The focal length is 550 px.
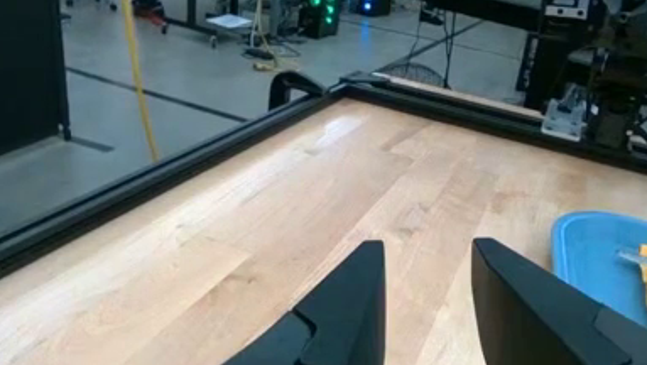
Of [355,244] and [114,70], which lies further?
[114,70]

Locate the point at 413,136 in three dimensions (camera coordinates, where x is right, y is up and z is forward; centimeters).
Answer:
(11.5, 6.0, 68.7)

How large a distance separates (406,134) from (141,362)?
17.98 inches

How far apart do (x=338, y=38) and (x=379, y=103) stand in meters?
4.317

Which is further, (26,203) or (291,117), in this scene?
(26,203)

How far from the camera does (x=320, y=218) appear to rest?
0.479 meters

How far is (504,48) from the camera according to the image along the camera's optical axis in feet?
15.678

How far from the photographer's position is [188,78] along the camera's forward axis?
340.9cm

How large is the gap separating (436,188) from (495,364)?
474mm

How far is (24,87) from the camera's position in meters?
2.419

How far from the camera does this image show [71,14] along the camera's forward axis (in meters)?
4.628

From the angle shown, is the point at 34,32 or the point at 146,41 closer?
the point at 34,32

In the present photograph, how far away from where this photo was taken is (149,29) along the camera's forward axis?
14.750 ft

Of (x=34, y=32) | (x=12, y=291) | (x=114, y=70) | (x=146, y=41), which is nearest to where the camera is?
(x=12, y=291)

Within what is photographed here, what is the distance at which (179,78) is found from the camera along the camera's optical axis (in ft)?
11.130

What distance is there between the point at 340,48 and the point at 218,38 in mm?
996

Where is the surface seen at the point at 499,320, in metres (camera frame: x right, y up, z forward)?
(0.029, -0.022, 0.087)

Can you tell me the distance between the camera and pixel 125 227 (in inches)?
17.15

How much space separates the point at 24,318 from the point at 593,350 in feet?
1.151

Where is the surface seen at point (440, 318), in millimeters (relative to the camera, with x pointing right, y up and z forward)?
(81, -93, 372)

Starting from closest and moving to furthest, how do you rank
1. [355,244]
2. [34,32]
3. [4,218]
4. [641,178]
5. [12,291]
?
1. [12,291]
2. [355,244]
3. [641,178]
4. [4,218]
5. [34,32]

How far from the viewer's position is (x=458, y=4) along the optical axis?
4.122 ft

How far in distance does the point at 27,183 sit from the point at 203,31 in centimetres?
269.7
